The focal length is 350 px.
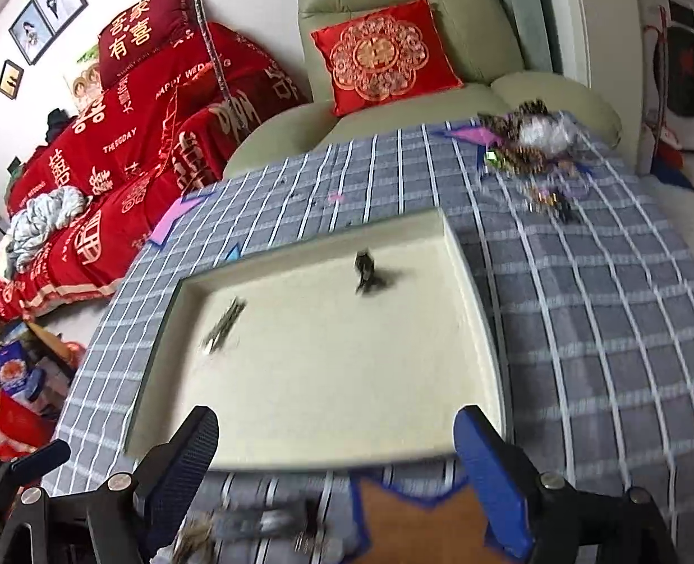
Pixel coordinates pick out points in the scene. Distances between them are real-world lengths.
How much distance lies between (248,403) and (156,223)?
3.746ft

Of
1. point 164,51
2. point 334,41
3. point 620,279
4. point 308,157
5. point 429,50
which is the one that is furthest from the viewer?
point 164,51

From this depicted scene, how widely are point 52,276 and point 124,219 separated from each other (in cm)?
77.0

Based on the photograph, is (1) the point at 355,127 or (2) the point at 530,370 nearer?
(2) the point at 530,370

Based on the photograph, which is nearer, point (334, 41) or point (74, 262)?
point (334, 41)

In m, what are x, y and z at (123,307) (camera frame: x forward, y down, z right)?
(0.438, 0.030, -0.333)

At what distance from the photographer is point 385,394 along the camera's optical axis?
230mm

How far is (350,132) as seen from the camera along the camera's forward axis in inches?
34.68

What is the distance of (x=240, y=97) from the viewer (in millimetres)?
1118

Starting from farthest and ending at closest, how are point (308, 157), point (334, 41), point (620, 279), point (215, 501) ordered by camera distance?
point (334, 41)
point (308, 157)
point (620, 279)
point (215, 501)

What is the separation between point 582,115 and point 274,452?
806mm

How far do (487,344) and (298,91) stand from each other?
5.577 feet

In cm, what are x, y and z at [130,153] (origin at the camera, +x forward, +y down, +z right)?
(150.0, -72.7, -114.3)

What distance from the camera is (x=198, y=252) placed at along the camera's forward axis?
0.459 m

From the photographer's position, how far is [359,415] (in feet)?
0.737

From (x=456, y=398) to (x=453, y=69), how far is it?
3.511ft

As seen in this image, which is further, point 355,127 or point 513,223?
point 355,127

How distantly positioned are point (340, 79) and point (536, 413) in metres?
1.070

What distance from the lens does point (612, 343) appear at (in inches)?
7.72

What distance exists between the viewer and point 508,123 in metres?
0.387

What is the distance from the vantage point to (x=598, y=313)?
21.5 centimetres

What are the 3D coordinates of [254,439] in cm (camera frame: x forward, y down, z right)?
(23.5, 11.7, -6.9)

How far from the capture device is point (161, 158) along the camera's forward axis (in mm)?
1126
